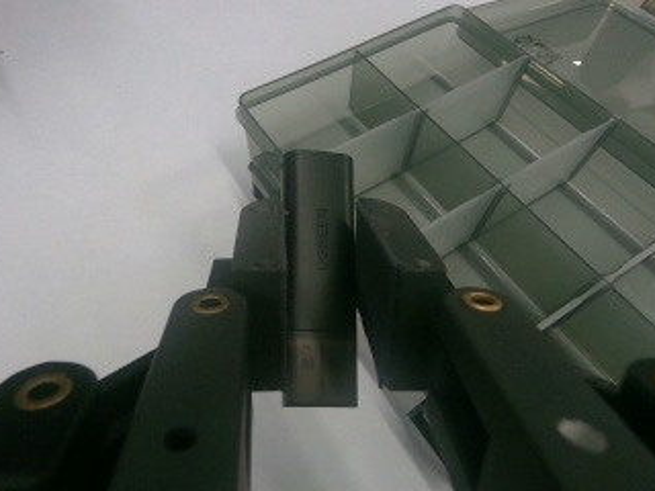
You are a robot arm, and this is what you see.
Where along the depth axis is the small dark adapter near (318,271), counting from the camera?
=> About 10.5 cm.
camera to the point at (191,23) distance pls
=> About 28.5 cm.
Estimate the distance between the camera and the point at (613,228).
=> About 21.7 cm.
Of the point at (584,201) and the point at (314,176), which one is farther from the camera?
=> The point at (584,201).
